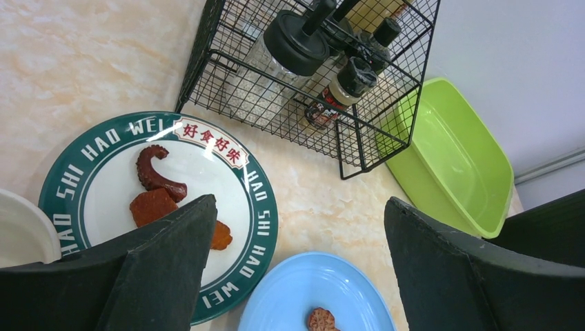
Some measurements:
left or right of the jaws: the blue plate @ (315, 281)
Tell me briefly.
Right.

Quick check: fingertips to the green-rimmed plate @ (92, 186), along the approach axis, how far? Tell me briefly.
6.4 cm or so.

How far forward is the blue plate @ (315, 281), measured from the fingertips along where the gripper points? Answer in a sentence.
It's 3.2 cm.

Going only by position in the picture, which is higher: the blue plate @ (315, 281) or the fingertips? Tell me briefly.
In the picture, the fingertips appear higher than the blue plate @ (315, 281).

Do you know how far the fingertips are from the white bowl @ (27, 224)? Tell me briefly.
14.4 cm, roughly.

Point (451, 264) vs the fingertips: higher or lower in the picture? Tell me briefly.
Point (451, 264) is lower in the picture.

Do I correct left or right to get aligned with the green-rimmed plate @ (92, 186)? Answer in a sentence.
That's left.

